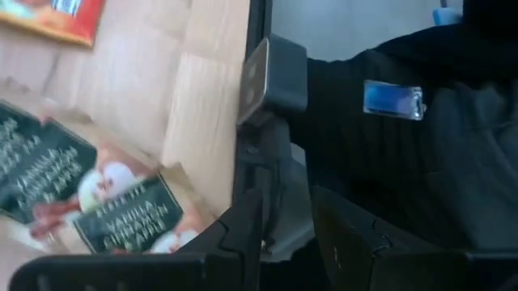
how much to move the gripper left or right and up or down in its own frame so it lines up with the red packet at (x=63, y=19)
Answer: Left by 129 millimetres and up by 75 millimetres
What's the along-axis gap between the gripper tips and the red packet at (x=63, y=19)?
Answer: 75 millimetres
